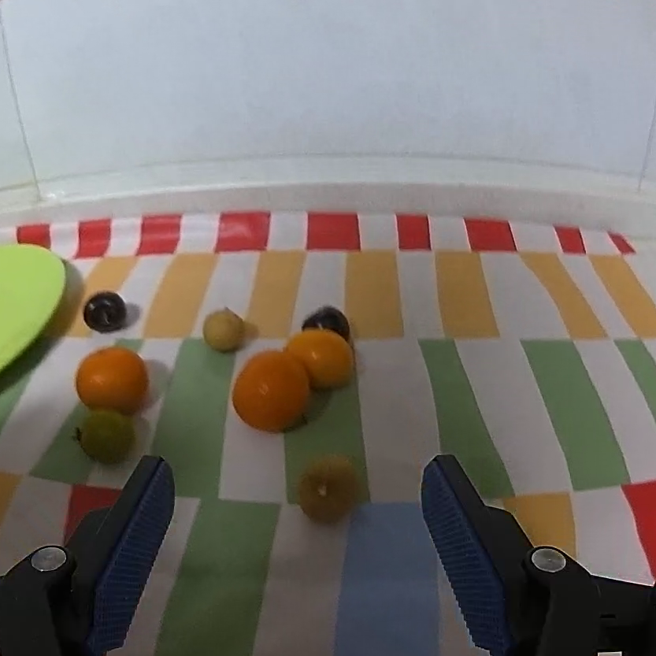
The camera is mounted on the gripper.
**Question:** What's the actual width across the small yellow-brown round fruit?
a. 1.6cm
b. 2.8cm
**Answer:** b

